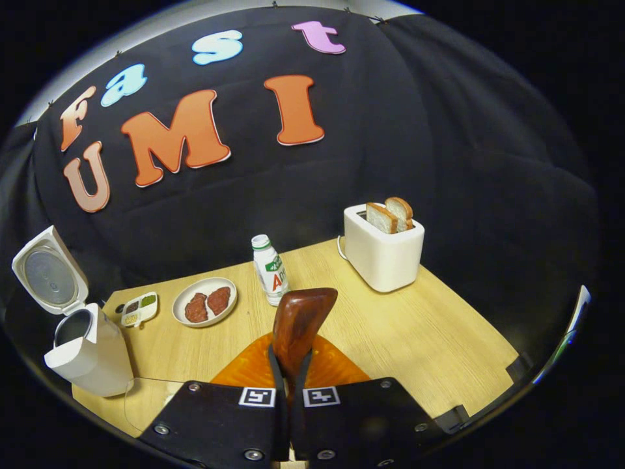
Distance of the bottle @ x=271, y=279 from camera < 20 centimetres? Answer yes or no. No.
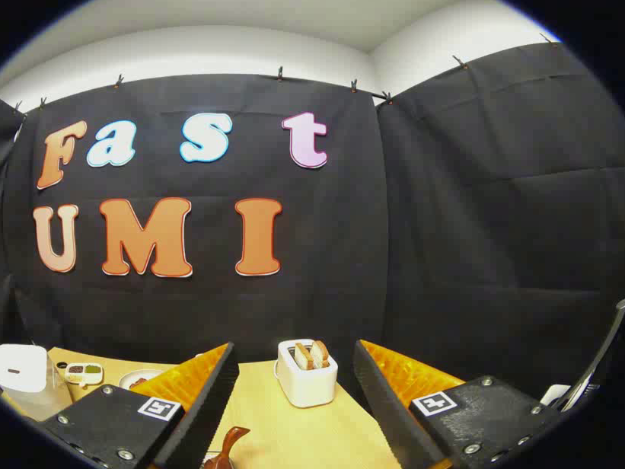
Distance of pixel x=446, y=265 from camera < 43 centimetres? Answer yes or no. No.
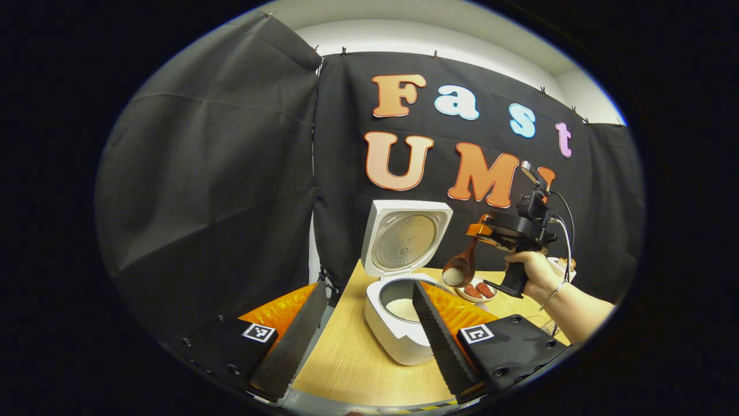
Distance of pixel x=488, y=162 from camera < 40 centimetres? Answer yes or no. No.
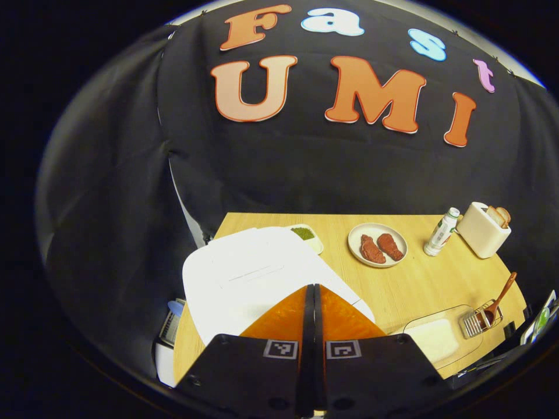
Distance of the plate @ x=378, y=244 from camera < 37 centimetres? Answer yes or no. No.
